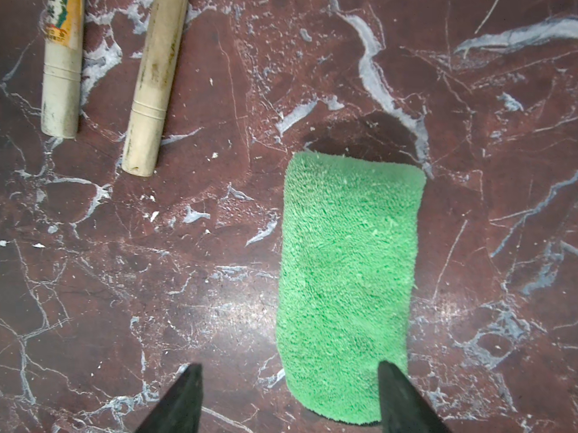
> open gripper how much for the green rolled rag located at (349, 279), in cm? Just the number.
7.8
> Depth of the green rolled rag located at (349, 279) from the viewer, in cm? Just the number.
16.7
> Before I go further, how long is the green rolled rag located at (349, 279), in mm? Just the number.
159
